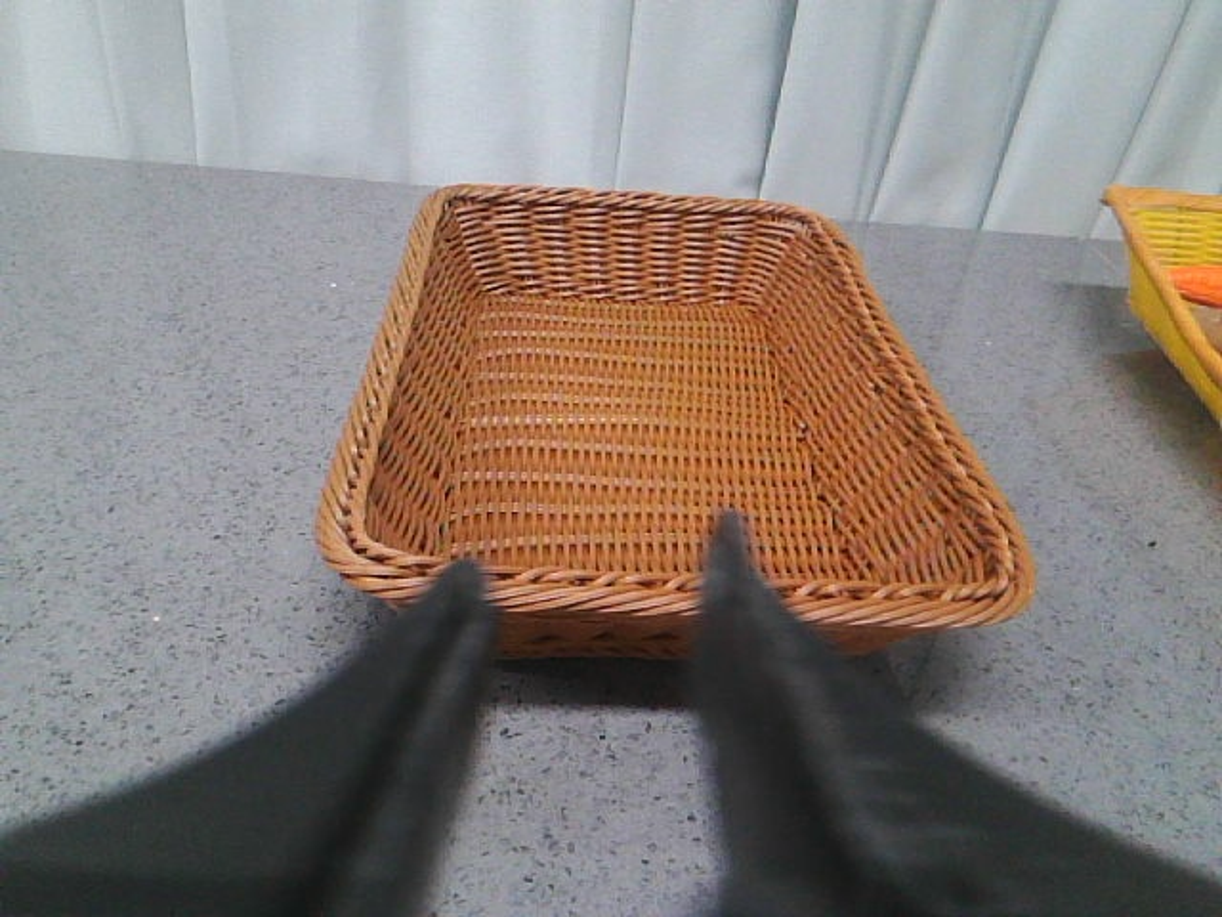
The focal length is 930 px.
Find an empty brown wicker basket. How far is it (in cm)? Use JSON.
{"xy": [671, 591], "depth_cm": 29.1}
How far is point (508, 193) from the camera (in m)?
0.551
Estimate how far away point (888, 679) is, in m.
0.358
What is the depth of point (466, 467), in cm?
42.0
